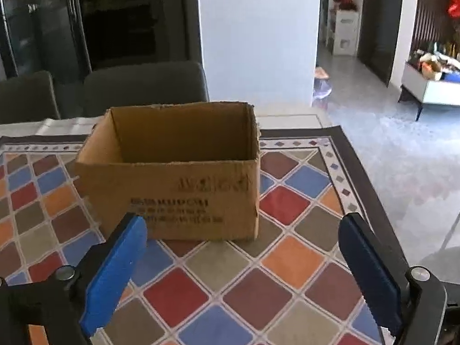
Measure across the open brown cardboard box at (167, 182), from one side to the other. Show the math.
Actual span ≈ 20.4 cm
Edges: (167, 104), (167, 240)
Span in pixels = 240 − 104 = 136 px
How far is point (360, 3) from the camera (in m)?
2.97
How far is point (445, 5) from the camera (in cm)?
179.4
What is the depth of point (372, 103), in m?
2.31
